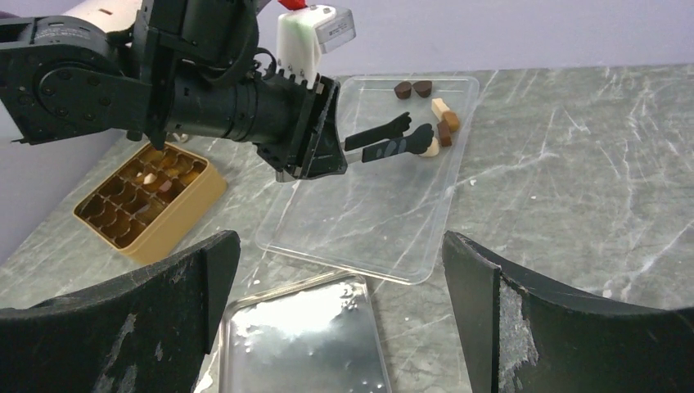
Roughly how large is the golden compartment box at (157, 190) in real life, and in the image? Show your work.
Physical size ≈ 18.3 cm
Opposite edges: (109, 244), (192, 152)
Size in the image = √((192 − 109)² + (244 − 152)²) = 124 px
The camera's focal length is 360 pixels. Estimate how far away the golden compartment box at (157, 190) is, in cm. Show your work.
Distance from the camera = focal length × physical size ÷ size in the image = 360 × 18.3 ÷ 124 = 53.1 cm
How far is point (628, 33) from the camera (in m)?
0.511
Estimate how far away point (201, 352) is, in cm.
11.3
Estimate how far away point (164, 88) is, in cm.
24.7
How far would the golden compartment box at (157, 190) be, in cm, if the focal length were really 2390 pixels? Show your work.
Distance from the camera = focal length × physical size ÷ size in the image = 2390 × 18.3 ÷ 124 = 352.7 cm
